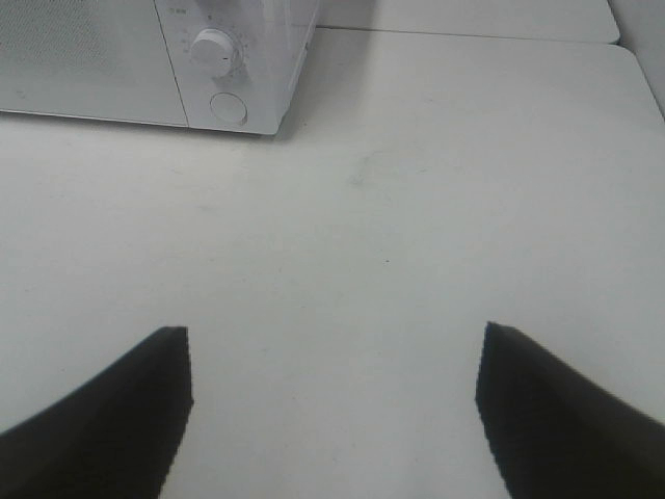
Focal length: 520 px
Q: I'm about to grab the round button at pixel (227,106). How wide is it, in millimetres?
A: 35 millimetres
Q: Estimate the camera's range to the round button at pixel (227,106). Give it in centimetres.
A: 50.5 centimetres
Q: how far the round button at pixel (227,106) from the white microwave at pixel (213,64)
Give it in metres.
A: 0.058 metres
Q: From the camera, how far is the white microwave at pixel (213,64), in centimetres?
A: 45.2 centimetres
